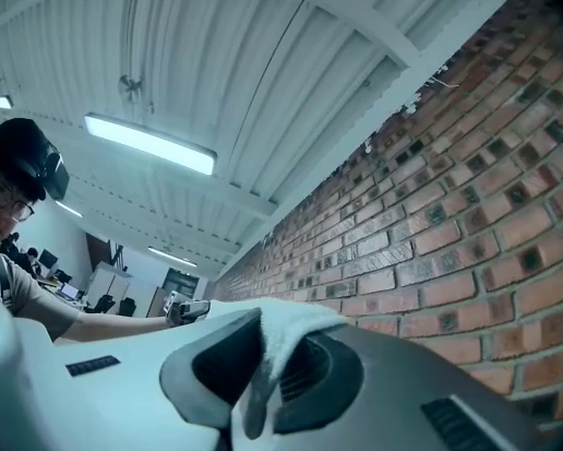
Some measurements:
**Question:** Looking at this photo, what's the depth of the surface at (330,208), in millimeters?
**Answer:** 790 mm, roughly.

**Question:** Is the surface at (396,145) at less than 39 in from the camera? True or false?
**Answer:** true

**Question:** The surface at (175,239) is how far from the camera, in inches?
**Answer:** Maybe 136.4 in.

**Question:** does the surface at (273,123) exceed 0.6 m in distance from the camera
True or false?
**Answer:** true

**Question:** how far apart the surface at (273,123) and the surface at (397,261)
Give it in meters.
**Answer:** approx 1.198 m

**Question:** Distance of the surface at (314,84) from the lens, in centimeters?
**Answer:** 87.2 cm from the camera.

